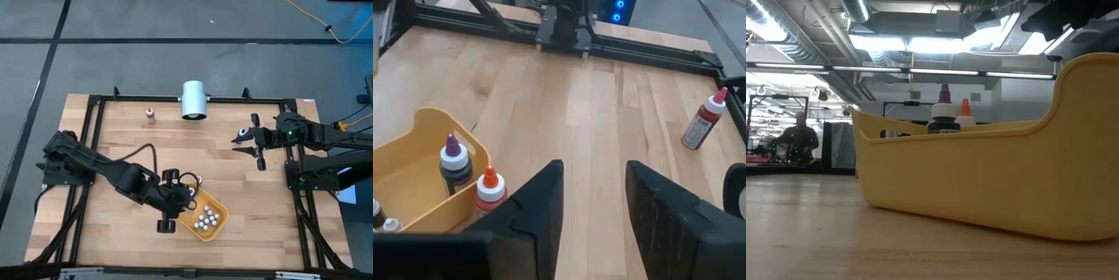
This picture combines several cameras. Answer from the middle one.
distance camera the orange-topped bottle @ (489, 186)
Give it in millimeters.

Maybe 292 millimeters.

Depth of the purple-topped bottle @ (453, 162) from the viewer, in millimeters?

Looks like 315 millimeters.

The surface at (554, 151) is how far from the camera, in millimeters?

About 467 millimeters from the camera.

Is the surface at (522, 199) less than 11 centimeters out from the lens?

Yes.

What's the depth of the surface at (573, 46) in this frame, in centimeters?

The surface at (573, 46) sits about 65.6 centimeters away.

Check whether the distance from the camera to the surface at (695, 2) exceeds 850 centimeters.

No.

